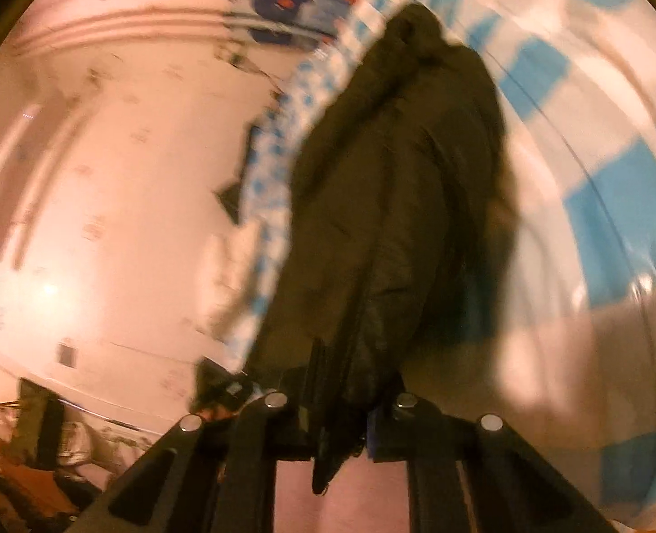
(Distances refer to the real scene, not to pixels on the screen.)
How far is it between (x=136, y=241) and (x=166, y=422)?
0.699 metres

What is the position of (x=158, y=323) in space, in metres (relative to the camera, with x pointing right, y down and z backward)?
(-0.625, 0.199, -0.871)

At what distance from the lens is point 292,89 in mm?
890

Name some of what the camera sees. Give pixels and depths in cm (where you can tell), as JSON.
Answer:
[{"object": "pink wall", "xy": [115, 181], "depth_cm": 95.2}, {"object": "checked cover", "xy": [609, 195]}]

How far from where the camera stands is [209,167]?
44.62 inches

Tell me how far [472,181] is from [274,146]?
89.8 cm

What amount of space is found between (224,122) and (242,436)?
150.2 cm

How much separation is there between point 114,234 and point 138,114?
72.4 cm

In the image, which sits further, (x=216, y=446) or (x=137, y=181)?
(x=137, y=181)

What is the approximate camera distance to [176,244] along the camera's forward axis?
3.234ft

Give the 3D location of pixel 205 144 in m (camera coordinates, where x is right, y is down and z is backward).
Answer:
(-0.594, -0.593, -1.160)

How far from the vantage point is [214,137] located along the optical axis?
1186 mm

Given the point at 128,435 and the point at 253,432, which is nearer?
the point at 253,432

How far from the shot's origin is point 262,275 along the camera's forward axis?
29.27 inches

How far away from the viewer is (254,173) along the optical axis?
0.936m

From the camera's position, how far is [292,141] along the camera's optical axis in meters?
0.905

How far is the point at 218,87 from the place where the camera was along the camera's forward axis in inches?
47.58

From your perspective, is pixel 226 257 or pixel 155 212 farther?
pixel 155 212
